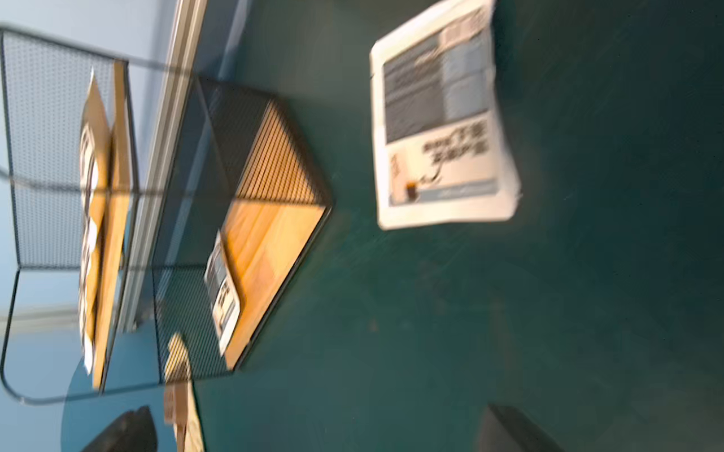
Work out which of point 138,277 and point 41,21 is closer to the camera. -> point 41,21
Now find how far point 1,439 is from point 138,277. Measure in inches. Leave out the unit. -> 13.8
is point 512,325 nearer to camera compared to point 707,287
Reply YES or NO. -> NO
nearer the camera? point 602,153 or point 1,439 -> point 602,153
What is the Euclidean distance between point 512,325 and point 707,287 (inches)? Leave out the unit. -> 2.9
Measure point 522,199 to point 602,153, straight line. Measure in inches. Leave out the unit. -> 1.5
